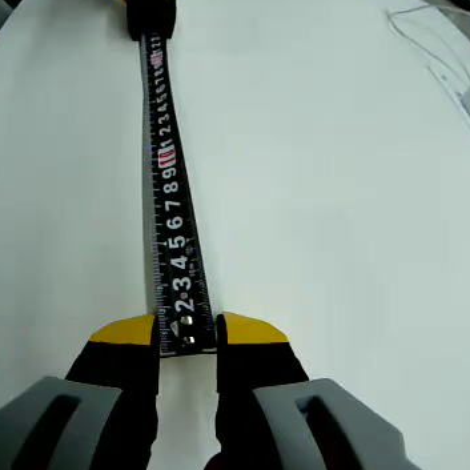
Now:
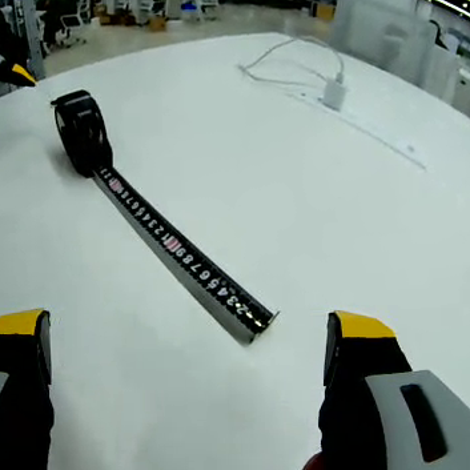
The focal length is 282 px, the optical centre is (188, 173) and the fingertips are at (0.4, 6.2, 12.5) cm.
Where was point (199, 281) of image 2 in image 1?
[160, 228]
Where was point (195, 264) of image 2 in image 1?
[173, 199]
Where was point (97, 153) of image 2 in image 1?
[156, 13]
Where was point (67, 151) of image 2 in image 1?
[127, 3]
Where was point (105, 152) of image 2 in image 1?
[167, 15]
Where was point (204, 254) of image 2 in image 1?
[190, 193]
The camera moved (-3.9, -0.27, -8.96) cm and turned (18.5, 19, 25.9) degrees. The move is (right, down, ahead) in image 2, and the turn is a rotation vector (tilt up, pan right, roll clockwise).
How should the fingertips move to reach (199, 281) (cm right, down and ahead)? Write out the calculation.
In image 1: (160, 228)
Lens distortion: small
With the camera's turn undone = (160, 228) rotated by (-18.5, -19, -25.9) degrees = (108, 372)
Parallax in x = 108 − 199 = -91 px
Pixels from centre = 108 − 188 = -80 px
Depth = (focal length × move right − pixels from centre × move ahead) / parallax = (282 × (-3.9) − (-80) × (-8.96)) / (-91) = (-1099.8 − 716.8) / (-91) = -1816.6 / (-91) = 20.0 cm
Right of the camera ≈ 0.8 cm
Down from the camera ≈ 8.0 cm
Offset = (right, down, depth) − fingertips = (0.8, 8.0, 20.0) − (0.4, 6.2, 12.5) = (0.4, 1.8, 7.5) cm
Between the fingers? no
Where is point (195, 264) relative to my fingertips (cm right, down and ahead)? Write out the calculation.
In image 1: (173, 199)
Lens distortion: small
With the camera's turn undone = (173, 199) rotated by (-18.5, -19, -25.9) degrees = (109, 328)
Parallax in x = 109 − 195 = -86 px
Pixels from centre = 109 − 188 = -79 px
Depth = (focal length × move right − pixels from centre × move ahead) / parallax = (282 × (-3.9) − (-79) × (-8.96)) / (-86) = (-1099.8 − 707.84) / (-86) = -1807.64 / (-86) = 21.0 cm
Right of the camera ≈ 0.5 cm
Down from the camera ≈ 7.0 cm
Offset = (right, down, depth) − fingertips = (0.5, 7.0, 21.0) − (0.4, 6.2, 12.5) = (0.1, 0.8, 8.5) cm
Between the fingers? no
